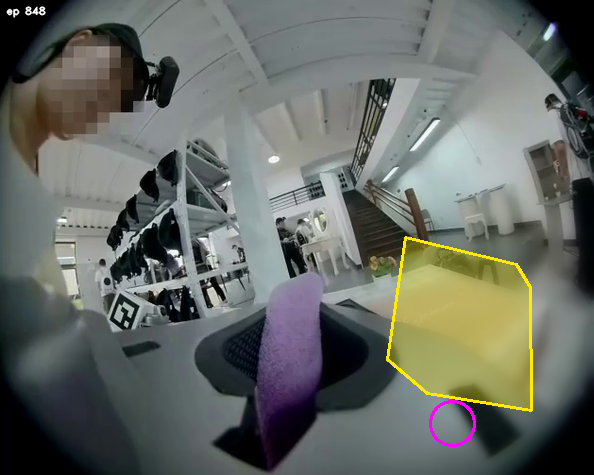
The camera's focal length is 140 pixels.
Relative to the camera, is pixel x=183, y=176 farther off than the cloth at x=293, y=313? Yes.
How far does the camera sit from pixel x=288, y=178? 612.3 cm or so.
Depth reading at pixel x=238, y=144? Its depth is about 106.9 cm.
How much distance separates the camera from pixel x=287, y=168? Its depth is about 604.4 cm.
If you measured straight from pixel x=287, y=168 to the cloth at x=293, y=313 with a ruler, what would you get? Around 676.2 cm.
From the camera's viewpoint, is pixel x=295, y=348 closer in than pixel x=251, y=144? Yes.
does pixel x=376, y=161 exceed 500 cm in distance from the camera No.
